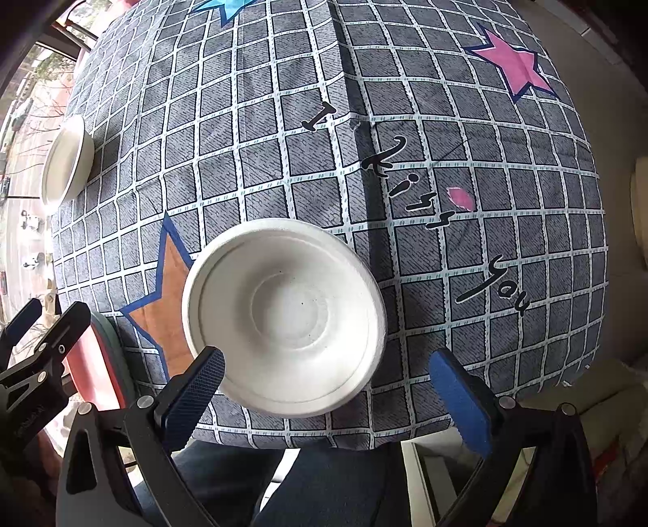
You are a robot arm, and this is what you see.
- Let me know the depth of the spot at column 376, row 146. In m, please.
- 0.20 m
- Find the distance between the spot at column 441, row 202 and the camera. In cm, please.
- 20 cm
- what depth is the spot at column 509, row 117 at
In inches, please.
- 7 in
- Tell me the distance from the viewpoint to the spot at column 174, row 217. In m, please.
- 0.23 m
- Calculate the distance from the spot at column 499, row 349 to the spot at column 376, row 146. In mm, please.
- 247 mm
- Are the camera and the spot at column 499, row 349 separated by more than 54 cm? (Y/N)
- N
